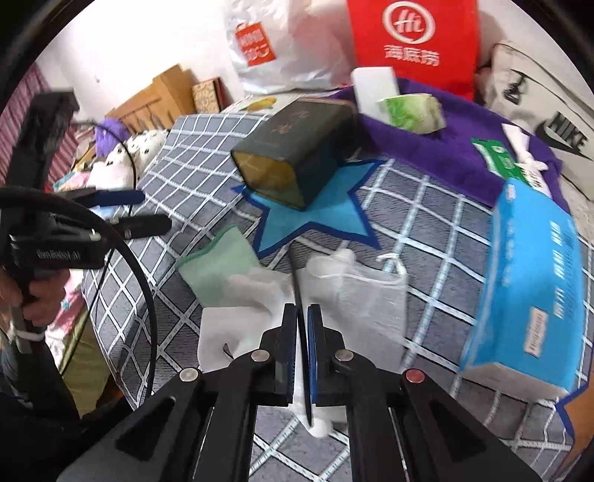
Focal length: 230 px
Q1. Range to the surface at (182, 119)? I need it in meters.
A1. 0.391

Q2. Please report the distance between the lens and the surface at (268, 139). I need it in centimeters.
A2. 18.6

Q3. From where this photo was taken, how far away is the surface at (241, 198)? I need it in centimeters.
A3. 24.1

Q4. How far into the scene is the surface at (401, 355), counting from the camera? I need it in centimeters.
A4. 13.0

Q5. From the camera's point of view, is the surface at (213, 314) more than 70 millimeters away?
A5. Yes

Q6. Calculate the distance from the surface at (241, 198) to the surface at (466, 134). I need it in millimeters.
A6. 319

